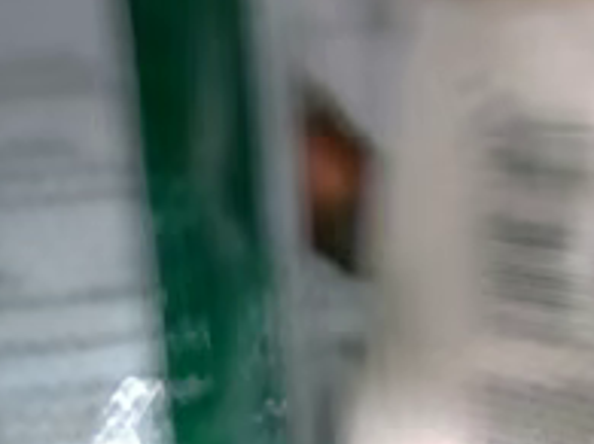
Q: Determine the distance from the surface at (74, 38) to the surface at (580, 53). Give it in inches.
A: 2.9 inches
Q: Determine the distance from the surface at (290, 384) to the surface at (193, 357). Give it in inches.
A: 0.6 inches
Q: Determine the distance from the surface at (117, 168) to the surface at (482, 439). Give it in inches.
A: 2.7 inches
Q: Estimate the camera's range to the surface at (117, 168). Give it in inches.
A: 5.9 inches
